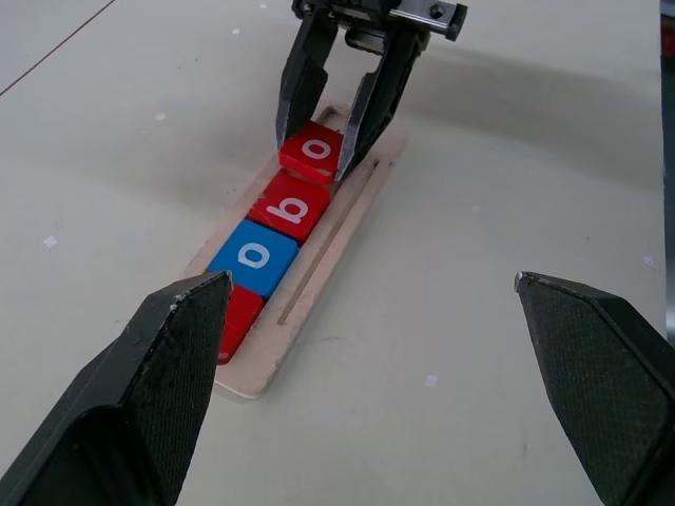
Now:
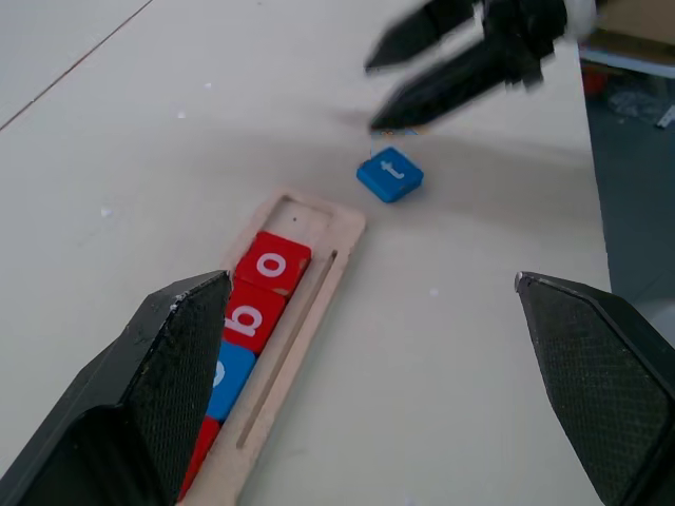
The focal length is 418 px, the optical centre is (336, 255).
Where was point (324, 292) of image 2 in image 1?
[365, 195]
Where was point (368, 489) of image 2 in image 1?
[400, 370]
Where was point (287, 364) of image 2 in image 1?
[327, 256]
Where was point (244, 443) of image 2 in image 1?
[285, 320]
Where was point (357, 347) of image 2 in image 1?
[395, 247]
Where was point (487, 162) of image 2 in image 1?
[539, 84]
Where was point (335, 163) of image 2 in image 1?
hidden
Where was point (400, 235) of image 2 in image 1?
[443, 148]
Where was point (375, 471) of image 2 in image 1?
[408, 355]
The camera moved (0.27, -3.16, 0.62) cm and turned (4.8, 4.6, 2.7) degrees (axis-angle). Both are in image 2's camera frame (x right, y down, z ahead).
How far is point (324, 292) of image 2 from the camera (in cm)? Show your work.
In image 1: (365, 195)
Lens distortion: small
Without the rotation = (365, 195) rotated by (-4.8, -4.6, -2.7) degrees = (329, 230)
Parallax in y = 230 - 292 = -62 px
Pixels from centre = 230 - 255 = -25 px
Depth = (focal length * move down - pixels from centre * move ahead) / parallax = (418 * (-3.16) - (-25) * 0.62) / (-62) = (-1320.88 - (-15.5)) / (-62) = -1305.38 / (-62) = 21.1 cm
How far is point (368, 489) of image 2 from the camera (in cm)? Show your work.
In image 1: (400, 370)
Lens distortion: small
Without the rotation = (400, 370) rotated by (-4.8, -4.6, -2.7) degrees = (373, 405)
Parallax in y = 405 - 489 = -84 px
Pixels from centre = 405 - 255 = 150 px
Depth = (focal length * move down - pixels from centre * move ahead) / parallax = (418 * (-3.16) - 150 * 0.62) / (-84) = (-1320.88 - 93) / (-84) = -1413.88 / (-84) = 16.8 cm
